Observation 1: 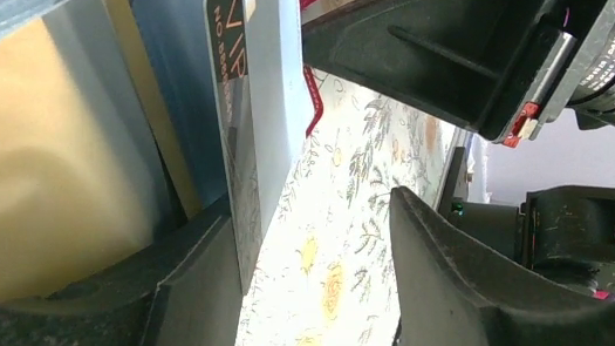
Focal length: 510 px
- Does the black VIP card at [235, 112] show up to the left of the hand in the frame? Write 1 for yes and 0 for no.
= 1
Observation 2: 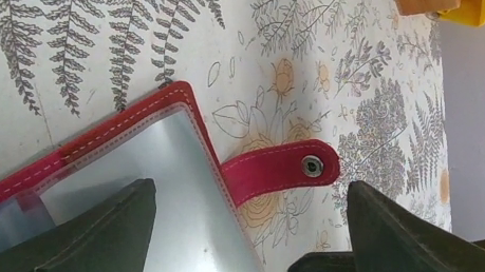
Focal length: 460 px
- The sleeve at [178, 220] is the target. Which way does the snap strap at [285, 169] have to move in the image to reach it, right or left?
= left
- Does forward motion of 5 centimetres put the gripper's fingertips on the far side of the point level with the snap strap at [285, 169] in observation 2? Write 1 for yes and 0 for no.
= 1
